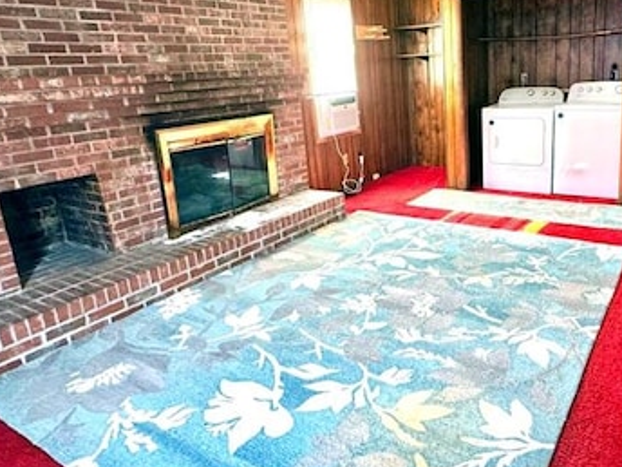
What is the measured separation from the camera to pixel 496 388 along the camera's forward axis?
2.07m

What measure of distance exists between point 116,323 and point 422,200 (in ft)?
10.0

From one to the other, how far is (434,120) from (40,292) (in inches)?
191

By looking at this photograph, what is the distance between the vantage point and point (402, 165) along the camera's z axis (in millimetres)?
6763

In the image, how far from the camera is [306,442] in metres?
1.95

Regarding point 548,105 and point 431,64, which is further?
point 431,64

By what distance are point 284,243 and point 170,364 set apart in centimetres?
176

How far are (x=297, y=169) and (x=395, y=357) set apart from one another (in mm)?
2875

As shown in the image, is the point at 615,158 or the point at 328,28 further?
the point at 328,28

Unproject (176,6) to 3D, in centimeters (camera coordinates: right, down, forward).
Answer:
(-89, -157, 403)

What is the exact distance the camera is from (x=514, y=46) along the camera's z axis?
570 cm

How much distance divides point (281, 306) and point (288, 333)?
356 millimetres

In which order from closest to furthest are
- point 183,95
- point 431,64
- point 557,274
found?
point 557,274
point 183,95
point 431,64

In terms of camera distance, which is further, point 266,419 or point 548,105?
point 548,105

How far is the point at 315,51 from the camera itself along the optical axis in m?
5.33

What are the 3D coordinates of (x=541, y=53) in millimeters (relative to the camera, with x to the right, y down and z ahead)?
(2506, -1954, 5519)

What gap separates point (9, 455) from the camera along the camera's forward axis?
7.19ft

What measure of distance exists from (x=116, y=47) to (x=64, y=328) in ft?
5.87

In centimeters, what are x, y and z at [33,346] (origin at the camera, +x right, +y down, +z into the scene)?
(-132, 56, 291)

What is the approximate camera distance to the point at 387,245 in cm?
396

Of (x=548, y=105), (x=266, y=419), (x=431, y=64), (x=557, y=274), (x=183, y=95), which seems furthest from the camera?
(x=431, y=64)

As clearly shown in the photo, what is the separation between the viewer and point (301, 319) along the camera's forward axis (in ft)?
9.62

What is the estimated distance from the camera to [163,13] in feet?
13.0
